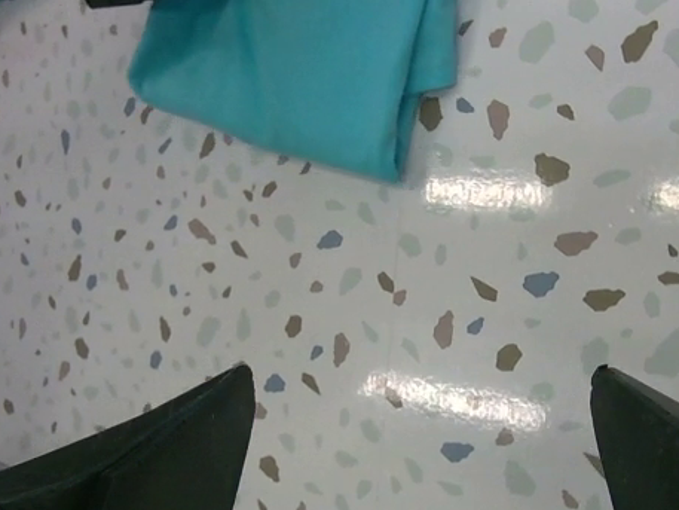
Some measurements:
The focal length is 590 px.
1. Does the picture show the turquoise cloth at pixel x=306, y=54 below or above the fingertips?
In the picture, the turquoise cloth at pixel x=306, y=54 is above the fingertips.
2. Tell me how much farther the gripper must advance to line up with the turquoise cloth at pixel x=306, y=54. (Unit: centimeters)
Measured along the approach axis, the fingertips are short of the turquoise cloth at pixel x=306, y=54 by 24.4 cm.
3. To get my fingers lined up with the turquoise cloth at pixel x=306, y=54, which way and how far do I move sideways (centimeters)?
The lateral shift required before the jaws line up with the turquoise cloth at pixel x=306, y=54 is 6.7 cm left.
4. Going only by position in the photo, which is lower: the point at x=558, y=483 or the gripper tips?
The point at x=558, y=483 is lower in the photo.
